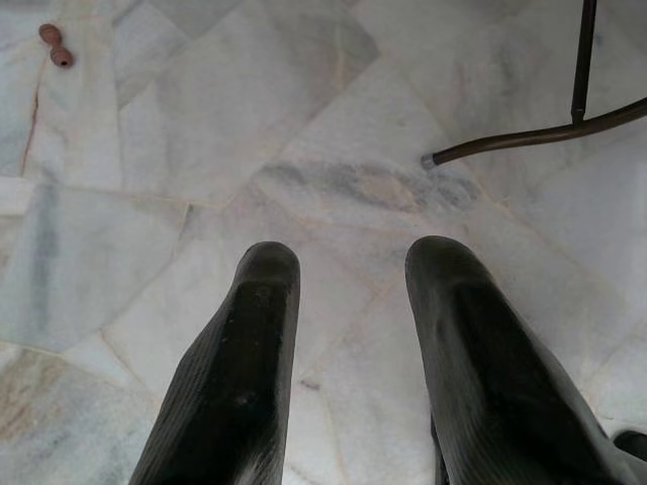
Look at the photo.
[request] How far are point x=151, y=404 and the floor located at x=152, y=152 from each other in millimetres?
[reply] 441 mm
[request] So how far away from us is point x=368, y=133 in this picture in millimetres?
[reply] 718 mm
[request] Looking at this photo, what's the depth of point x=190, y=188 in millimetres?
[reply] 730 mm
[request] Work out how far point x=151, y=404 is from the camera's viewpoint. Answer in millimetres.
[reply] 638 mm
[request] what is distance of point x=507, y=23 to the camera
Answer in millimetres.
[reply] 823 mm
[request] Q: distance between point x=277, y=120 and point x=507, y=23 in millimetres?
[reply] 508 mm
